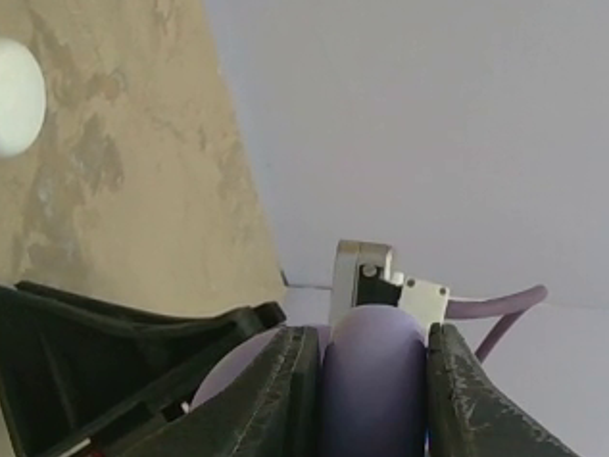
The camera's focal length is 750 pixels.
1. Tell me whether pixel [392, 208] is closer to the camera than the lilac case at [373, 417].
no
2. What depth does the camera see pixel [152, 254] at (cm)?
I'd estimate 53.1 centimeters.
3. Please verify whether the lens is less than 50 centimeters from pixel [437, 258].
no
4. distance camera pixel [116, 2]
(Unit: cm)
The depth is 44.5 centimeters.
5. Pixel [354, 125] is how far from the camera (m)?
The depth is 0.727 meters.
